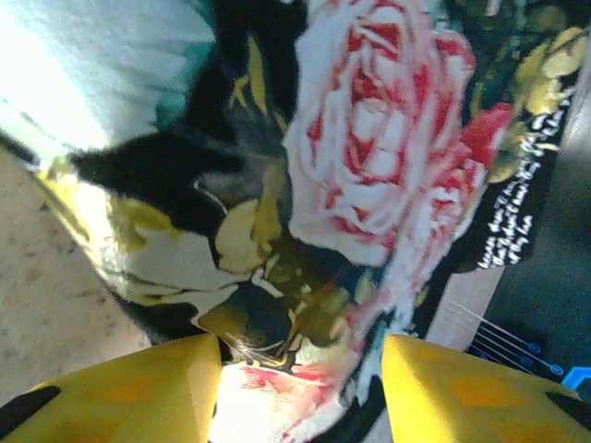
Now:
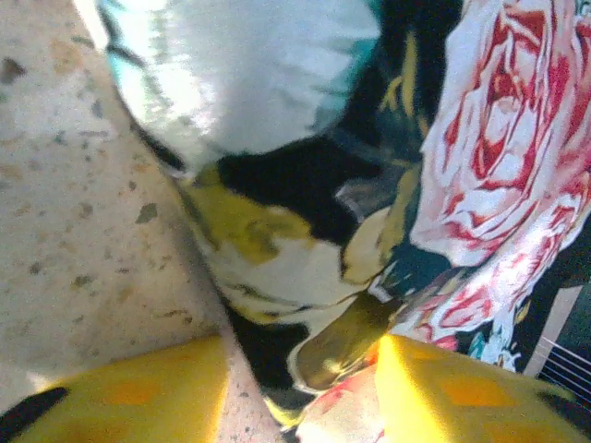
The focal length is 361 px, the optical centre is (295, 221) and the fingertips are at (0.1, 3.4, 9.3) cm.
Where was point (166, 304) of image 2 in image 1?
[77, 286]
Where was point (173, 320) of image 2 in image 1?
[85, 301]
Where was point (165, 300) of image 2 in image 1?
[76, 282]
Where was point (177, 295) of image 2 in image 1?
[88, 278]
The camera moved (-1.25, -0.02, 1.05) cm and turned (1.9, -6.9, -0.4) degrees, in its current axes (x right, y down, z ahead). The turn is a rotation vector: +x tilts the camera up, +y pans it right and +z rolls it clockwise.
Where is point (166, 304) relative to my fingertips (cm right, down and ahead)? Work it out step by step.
In image 1: (77, 286)
Lens distortion: small
With the camera's turn undone = (77, 286) rotated by (-1.9, 6.9, 0.4) degrees = (131, 293)
Disparity in x = 131 − 166 = -35 px
Pixels from centre = 131 − 295 = -164 px
Depth = (focal length × move right − pixels from centre × move ahead) ÷ disparity = (361 × (-1.25) − (-164) × 1.05) ÷ (-35) = (-451.25 − (-172.2)) ÷ (-35) = -279.05 ÷ (-35) = 8.0 cm
Right of the camera = (x − centre x) × depth ÷ focal length = (166 − 295) × 8.0 ÷ 361 = -2.9 cm
Down from the camera = (y − centre y) × depth ÷ focal length = (304 − 221) × 8.0 ÷ 361 = 1.8 cm
From the fingertips = (right, down, depth) − fingertips = (-2.9, 1.8, 8.0) − (0.1, 3.4, 9.3) = (-3.0, -1.6, -1.3) cm
If I closed now, would that point be between the fingertips? no
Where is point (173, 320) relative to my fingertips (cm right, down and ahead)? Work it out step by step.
In image 1: (85, 301)
Lens distortion: small
With the camera's turn undone = (85, 301) rotated by (-1.9, 6.9, 0.4) degrees = (138, 307)
Disparity in x = 138 − 173 = -35 px
Pixels from centre = 138 − 295 = -157 px
Depth = (focal length × move right − pixels from centre × move ahead) ÷ disparity = (361 × (-1.25) − (-157) × 1.05) ÷ (-35) = (-451.25 − (-164.85)) ÷ (-35) = -286.4 ÷ (-35) = 8.2 cm
Right of the camera = (x − centre x) × depth ÷ focal length = (173 − 295) × 8.2 ÷ 361 = -2.8 cm
Down from the camera = (y − centre y) × depth ÷ focal length = (320 − 221) × 8.2 ÷ 361 = 2.2 cm
From the fingertips = (right, down, depth) − fingertips = (-2.8, 2.2, 8.2) − (0.1, 3.4, 9.3) = (-2.9, -1.2, -1.1) cm
If I closed now, would that point be between the fingertips? maybe
